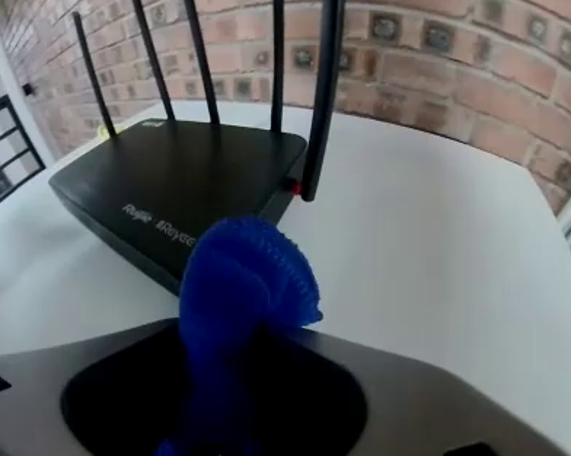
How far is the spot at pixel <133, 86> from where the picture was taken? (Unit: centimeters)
roughly 49.9 centimeters
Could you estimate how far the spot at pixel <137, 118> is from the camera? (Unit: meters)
roughly 0.412 meters
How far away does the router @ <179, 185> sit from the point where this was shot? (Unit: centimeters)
roughly 16.4 centimeters
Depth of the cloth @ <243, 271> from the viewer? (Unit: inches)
roughly 3.7 inches
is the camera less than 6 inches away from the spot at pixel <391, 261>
nope
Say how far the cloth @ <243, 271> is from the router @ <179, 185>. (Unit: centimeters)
roughly 11.1 centimeters
